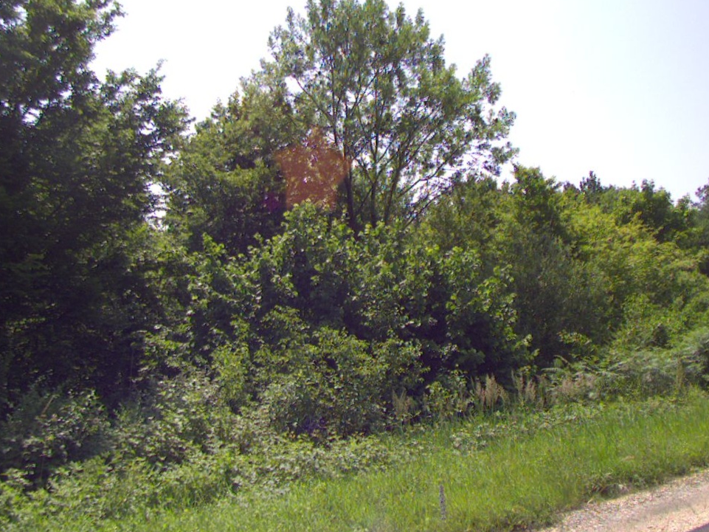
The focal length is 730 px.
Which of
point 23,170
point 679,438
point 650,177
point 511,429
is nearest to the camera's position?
point 679,438

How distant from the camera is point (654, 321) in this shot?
64.8 feet

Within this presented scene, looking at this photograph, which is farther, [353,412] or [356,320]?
[356,320]

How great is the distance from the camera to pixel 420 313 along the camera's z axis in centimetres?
1331

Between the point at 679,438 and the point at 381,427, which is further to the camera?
the point at 381,427

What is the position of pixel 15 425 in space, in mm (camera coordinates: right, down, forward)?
(-3744, 1689, 7696)

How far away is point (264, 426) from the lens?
9593 mm

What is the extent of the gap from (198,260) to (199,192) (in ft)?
20.8

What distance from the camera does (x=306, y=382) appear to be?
1165cm

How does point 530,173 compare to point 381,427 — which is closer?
point 381,427

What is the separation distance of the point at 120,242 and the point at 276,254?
371cm

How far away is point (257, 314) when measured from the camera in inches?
570

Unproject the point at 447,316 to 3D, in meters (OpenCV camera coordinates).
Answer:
(1.63, 0.87, 13.32)

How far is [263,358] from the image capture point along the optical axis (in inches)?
466

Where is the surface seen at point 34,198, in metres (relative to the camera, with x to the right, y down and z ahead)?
(-5.81, -1.18, 12.88)

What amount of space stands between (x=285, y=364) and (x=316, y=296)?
5.01 feet

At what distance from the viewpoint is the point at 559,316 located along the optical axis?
1843 cm

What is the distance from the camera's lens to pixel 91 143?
11828 millimetres

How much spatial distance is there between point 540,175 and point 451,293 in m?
11.7

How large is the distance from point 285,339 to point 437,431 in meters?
3.47

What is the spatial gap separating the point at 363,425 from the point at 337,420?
16.0 inches

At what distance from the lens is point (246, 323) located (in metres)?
13.7

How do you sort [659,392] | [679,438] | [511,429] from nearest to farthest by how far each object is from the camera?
[679,438] → [511,429] → [659,392]
